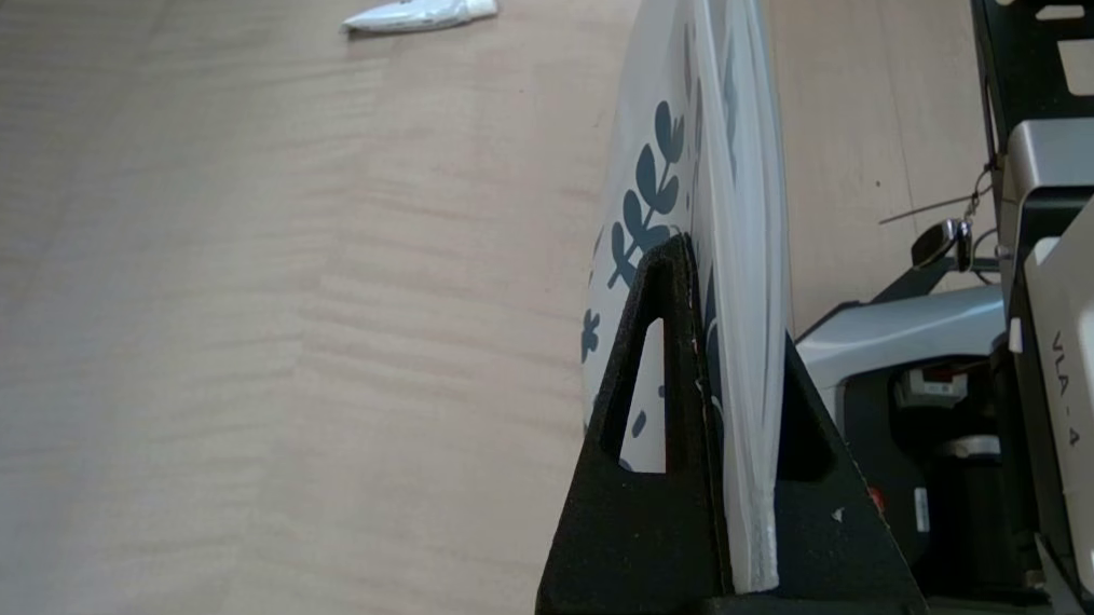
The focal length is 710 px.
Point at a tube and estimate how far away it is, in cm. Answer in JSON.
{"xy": [421, 12], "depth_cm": 32.3}
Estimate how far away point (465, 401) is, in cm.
24.4
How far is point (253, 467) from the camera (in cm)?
23.9
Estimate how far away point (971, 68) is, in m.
1.254
